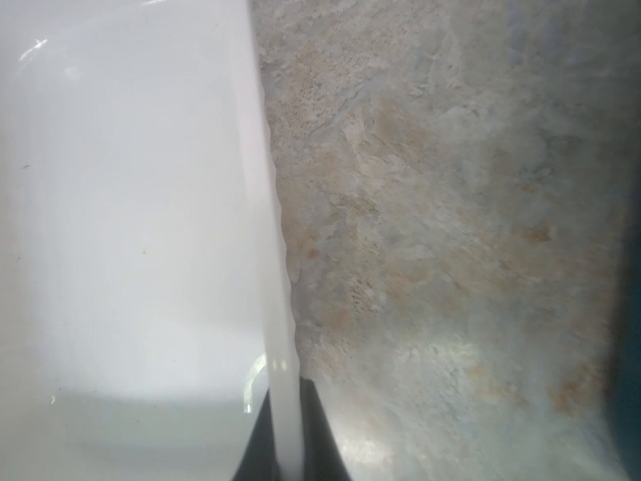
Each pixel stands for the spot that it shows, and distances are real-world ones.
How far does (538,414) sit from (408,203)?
0.090 meters

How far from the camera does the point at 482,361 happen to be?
11.6cm

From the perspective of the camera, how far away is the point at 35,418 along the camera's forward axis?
12.6 cm

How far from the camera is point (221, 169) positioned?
0.125 m

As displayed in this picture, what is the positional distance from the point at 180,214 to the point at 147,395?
0.087 metres

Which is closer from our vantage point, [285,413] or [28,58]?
[285,413]

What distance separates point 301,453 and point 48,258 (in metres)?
0.159

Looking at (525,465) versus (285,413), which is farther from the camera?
(525,465)

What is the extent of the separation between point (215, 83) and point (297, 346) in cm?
12.3

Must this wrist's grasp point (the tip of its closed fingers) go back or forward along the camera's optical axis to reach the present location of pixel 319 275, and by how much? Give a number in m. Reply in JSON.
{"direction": "forward", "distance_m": 0.031}

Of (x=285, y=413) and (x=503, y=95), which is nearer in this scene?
(x=285, y=413)

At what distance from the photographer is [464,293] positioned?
11.8 cm

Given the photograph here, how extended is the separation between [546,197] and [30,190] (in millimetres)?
239

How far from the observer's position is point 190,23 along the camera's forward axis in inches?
4.85

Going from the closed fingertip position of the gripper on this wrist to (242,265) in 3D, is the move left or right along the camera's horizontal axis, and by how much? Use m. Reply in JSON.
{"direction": "left", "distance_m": 0.027}

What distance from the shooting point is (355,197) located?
12.1 centimetres

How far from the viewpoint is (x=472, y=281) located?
117 millimetres

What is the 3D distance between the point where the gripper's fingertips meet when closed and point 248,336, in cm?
4.1

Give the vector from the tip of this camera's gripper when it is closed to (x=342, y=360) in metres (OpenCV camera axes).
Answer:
(0.021, 0.001, 0.031)

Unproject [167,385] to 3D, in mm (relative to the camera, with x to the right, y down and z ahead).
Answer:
(-76, 67, 127)

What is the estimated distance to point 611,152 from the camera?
11.0cm

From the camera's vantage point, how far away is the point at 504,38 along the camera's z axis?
0.114 metres

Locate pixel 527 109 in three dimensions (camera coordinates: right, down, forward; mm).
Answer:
(78, -47, 112)

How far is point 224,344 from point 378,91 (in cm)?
12.8

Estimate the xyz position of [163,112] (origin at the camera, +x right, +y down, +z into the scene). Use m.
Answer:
(-0.077, -0.059, 0.124)
